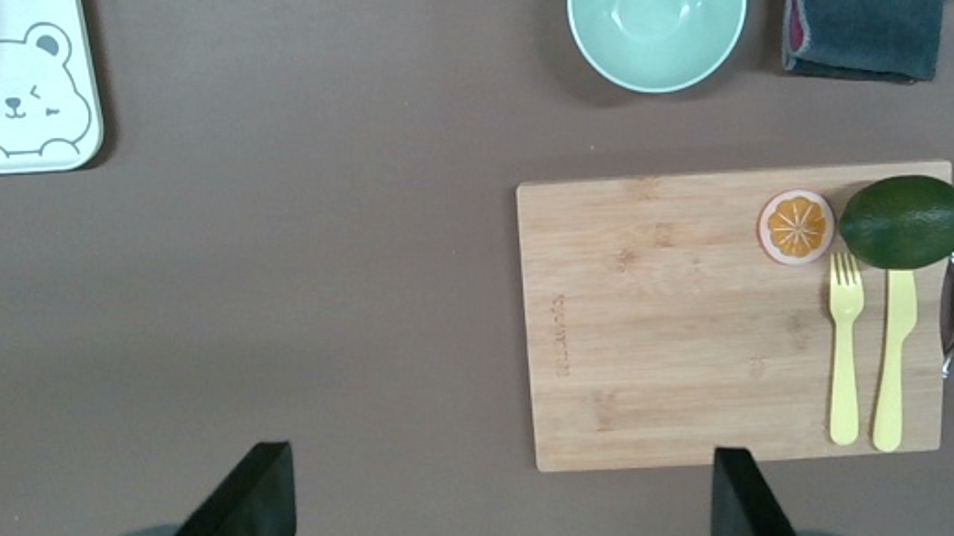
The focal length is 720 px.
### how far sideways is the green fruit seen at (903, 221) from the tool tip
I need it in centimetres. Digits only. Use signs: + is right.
24.9

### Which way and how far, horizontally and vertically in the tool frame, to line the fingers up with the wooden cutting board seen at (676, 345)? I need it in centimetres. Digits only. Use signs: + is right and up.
10.9, -9.6

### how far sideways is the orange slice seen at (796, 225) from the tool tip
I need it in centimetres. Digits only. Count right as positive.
19.6

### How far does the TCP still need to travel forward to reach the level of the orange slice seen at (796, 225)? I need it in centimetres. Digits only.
37.7

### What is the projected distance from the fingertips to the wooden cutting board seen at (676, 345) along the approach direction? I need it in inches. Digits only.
15.3

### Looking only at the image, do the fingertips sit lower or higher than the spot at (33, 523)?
Higher.

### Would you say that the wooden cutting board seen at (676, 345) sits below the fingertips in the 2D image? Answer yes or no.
No.

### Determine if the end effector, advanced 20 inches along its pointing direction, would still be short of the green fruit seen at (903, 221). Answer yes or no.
No.

